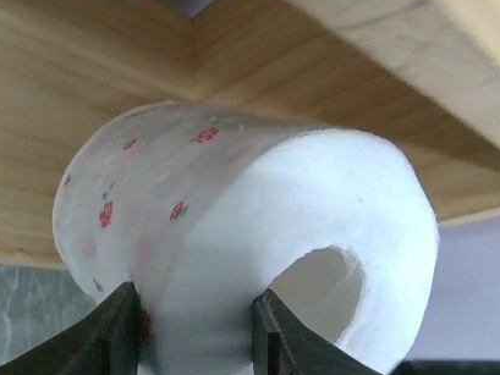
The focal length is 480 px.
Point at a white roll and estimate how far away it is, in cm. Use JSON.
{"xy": [207, 205], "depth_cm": 11.8}
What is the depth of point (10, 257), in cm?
23.6
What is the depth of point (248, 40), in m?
0.306
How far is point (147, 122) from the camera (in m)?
0.186
